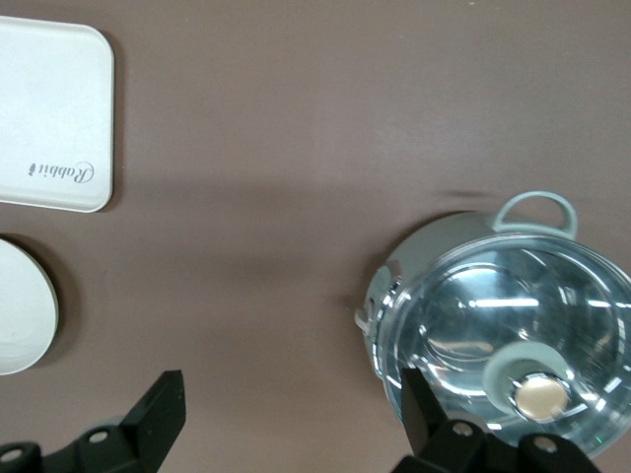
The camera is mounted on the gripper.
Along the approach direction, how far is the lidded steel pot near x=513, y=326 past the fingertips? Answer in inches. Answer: 9.5 inches
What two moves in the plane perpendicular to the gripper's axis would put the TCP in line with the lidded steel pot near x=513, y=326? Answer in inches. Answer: right: 8.9 inches; down: 2.6 inches
